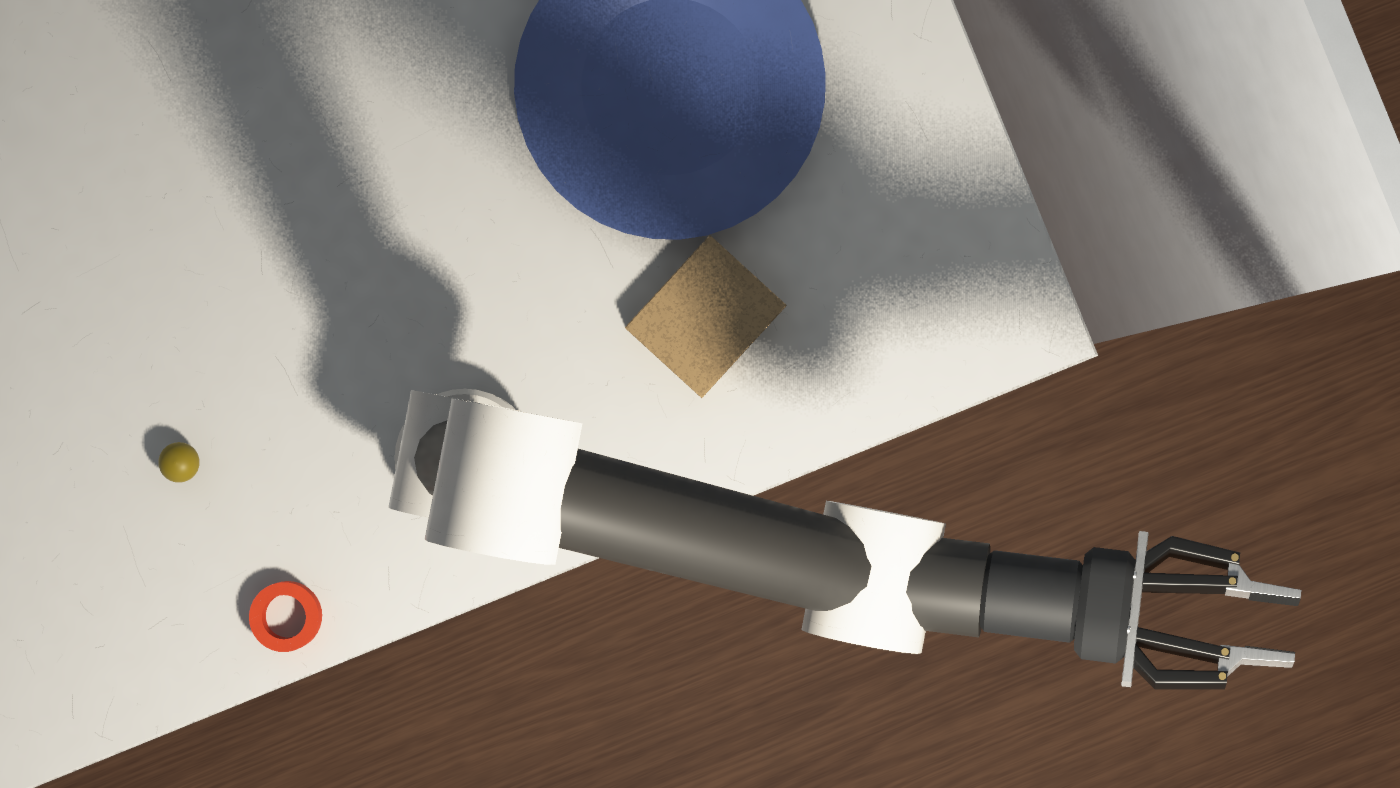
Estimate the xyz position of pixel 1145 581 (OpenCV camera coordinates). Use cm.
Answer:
(27.5, 11.6, 168.8)

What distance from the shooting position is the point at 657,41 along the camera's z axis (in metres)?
2.008

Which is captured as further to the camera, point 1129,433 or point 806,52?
point 1129,433

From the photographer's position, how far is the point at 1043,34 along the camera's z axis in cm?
244.8

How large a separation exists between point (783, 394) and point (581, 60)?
28.6 centimetres

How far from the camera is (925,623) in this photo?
170.2 centimetres

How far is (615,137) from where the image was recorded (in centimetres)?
200.7

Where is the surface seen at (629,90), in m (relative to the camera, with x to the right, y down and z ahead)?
(-0.052, -0.223, 2.007)

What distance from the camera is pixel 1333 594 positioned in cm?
294.4

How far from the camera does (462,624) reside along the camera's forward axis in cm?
294.1

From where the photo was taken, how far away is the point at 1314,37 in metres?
1.605

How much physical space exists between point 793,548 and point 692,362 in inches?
13.81

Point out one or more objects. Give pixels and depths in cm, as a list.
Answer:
- box (705, 316): 198.1 cm

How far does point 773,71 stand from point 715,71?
43 millimetres

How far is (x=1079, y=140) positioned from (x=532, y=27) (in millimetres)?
675

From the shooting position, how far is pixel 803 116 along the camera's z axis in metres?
1.996

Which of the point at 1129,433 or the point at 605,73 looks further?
the point at 1129,433
